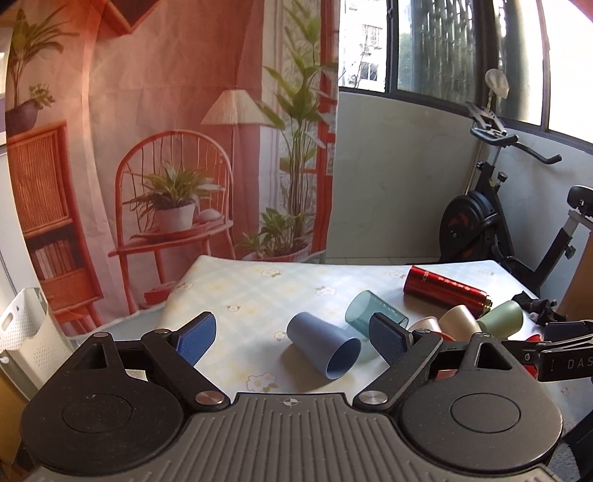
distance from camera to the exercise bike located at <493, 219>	101.6 cm
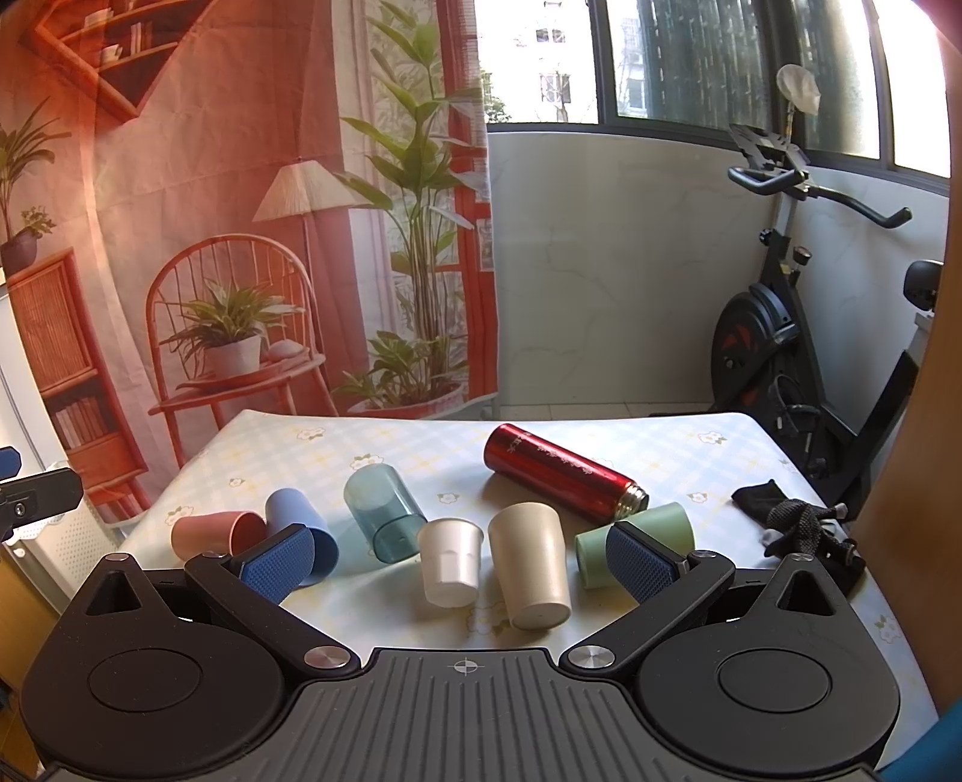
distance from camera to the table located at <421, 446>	66.7 cm
